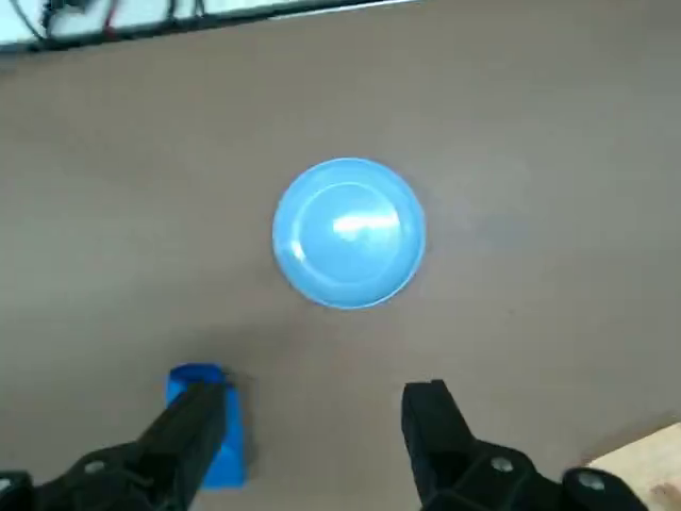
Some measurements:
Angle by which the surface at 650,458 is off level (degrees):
2°
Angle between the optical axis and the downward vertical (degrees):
3°
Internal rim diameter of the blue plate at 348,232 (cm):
18.1 cm
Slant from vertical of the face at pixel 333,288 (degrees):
72°
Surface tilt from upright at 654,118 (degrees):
90°
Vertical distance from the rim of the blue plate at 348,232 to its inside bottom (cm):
1.7 cm
